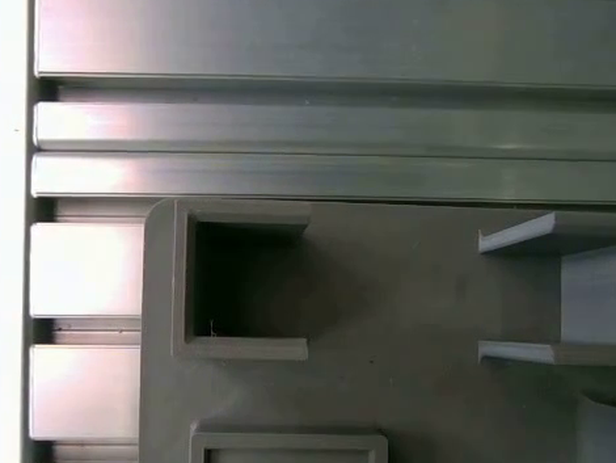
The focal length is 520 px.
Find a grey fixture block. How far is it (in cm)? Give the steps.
Pixel: (612, 260)
Edges: (575, 213), (575, 363)
Size in the image = 363 - 213 = 150 px
Physical size ≈ 3.8 cm
Distance = focal length · physical size / size in the image = 520 · 3.8 / 150 = 13.2 cm
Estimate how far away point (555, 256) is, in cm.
16.4
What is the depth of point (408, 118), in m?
0.173
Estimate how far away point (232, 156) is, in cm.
17.1
